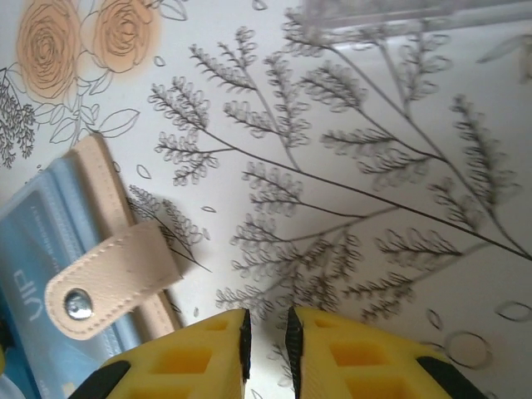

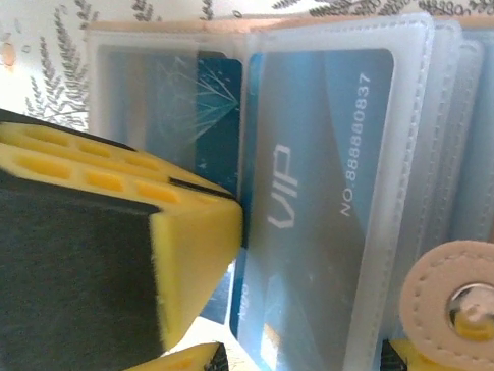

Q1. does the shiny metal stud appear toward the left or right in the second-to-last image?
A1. left

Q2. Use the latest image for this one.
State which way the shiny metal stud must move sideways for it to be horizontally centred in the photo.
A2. left

